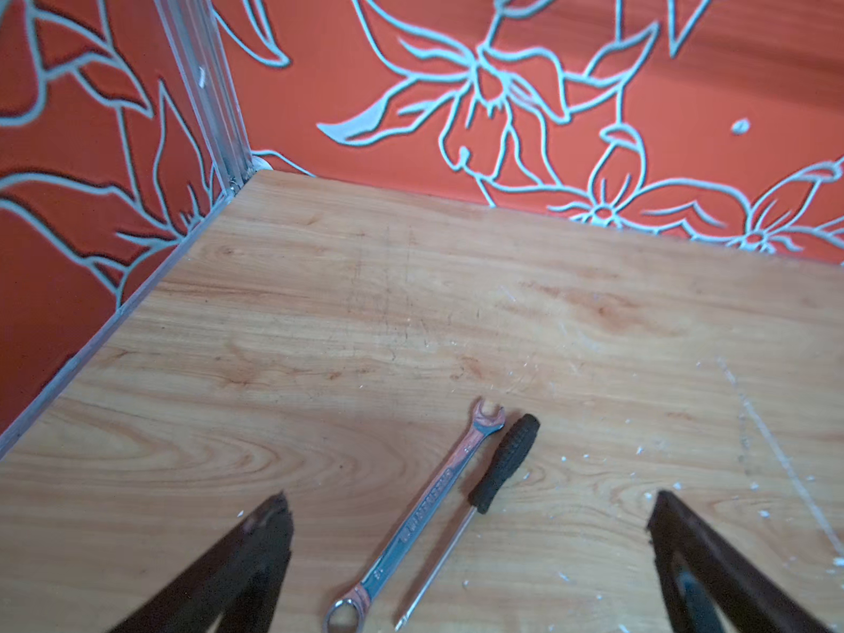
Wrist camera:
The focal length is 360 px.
If the camera were centred on the black-handled screwdriver seen at [519, 438] and should pan to centre the wrench seen at [359, 596], which pan direction would be an error, left or right?
right
If this photo were mirrored left-to-right, would the black-handled screwdriver seen at [519, 438] then appear to the right of the wrench seen at [359, 596]?
no
